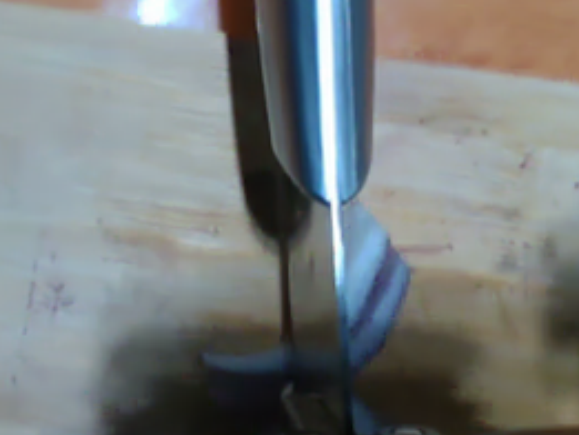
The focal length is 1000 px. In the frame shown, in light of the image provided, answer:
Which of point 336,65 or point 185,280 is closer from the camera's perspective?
point 336,65

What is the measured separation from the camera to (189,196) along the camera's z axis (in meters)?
0.262

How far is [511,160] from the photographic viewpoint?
10.62 inches

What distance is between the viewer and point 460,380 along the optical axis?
0.889 ft

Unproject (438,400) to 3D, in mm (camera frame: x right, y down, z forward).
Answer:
(38, 47, 270)

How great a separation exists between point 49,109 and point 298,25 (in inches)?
4.03

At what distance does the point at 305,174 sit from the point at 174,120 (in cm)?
8.7

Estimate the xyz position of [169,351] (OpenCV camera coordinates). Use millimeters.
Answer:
(-31, 35, 263)

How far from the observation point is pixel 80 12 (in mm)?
275

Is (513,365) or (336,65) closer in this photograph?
(336,65)

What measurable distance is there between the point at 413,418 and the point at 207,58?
108mm

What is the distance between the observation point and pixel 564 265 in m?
0.274

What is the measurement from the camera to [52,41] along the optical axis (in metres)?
0.257

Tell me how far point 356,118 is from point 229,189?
0.087m

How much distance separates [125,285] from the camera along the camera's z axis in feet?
0.855

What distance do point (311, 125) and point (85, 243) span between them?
10.0cm

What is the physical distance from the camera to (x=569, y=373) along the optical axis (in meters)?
0.275

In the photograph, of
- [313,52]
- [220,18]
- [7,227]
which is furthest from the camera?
[220,18]

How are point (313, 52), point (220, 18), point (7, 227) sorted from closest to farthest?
point (313, 52), point (7, 227), point (220, 18)

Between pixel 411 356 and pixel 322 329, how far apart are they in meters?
0.086

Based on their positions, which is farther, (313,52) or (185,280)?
(185,280)

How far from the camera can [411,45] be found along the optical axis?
0.286 m

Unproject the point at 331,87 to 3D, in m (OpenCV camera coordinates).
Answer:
(0.007, -0.023, 0.179)
